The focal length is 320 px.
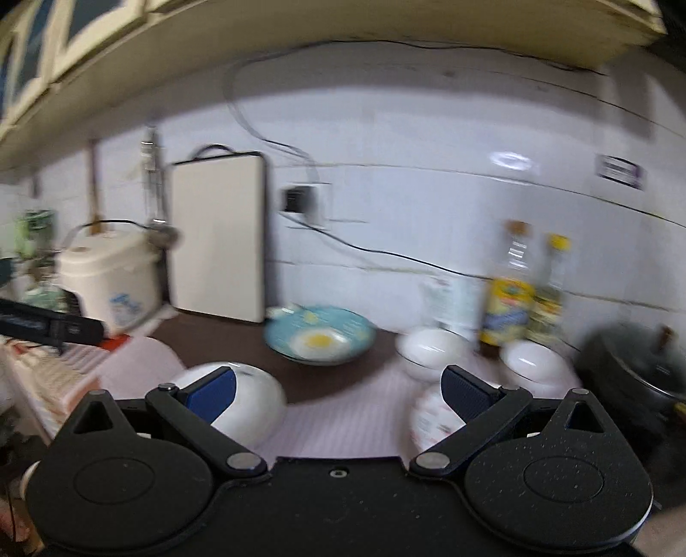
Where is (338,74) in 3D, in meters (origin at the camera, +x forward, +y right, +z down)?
(0.497, 0.001, -0.416)

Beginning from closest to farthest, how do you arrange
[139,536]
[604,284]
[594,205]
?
[139,536] → [594,205] → [604,284]

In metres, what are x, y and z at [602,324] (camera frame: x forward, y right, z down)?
(0.531, 0.586, 0.062)

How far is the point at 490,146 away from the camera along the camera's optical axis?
479 mm

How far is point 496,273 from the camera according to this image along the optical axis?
522mm

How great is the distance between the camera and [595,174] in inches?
16.80

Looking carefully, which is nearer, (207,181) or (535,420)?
(535,420)

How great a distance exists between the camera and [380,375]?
1.782 feet

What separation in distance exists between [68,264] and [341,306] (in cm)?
63.9

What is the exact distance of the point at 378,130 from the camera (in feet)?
1.726

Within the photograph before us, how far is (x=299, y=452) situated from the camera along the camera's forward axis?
15.29 inches

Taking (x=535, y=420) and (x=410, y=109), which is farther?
(x=410, y=109)

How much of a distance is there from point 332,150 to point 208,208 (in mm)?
301

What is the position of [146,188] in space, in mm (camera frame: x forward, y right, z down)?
(715, -514, -290)

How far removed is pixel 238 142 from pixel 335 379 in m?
0.519

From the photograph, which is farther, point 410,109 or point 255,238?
point 255,238

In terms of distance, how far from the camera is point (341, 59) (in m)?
0.481

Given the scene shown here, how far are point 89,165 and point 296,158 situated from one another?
72.8cm

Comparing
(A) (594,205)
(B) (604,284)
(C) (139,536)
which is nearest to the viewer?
(C) (139,536)

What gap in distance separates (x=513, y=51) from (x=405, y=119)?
26.1cm

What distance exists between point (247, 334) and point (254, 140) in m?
0.408

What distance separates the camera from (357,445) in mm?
401

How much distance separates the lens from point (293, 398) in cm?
48.7
